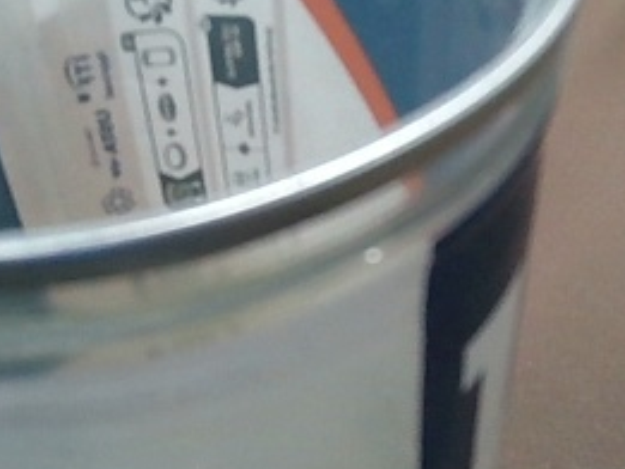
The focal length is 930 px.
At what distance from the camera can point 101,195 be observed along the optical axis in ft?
0.502

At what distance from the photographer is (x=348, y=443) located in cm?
7.8

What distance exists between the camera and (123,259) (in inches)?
2.38

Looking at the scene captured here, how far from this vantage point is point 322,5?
13.4 centimetres

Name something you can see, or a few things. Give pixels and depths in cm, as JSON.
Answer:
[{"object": "can", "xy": [120, 312], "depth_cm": 6.2}]

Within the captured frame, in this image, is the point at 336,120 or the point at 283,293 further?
the point at 336,120

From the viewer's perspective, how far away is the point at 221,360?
0.067 meters

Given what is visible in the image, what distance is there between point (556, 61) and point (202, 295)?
4.1 cm

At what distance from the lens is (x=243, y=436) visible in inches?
2.83

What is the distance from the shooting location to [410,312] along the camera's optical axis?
7.4 cm

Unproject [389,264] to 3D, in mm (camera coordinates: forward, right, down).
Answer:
(70, 6, 2)

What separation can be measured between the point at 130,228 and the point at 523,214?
0.037 meters

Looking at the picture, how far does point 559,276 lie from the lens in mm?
345

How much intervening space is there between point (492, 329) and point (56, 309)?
0.042 m

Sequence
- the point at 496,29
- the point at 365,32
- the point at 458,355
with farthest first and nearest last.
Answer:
the point at 365,32, the point at 496,29, the point at 458,355

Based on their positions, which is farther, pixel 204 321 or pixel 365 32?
pixel 365 32

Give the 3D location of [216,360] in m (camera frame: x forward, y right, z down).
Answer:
(0.067, -0.007, 0.009)
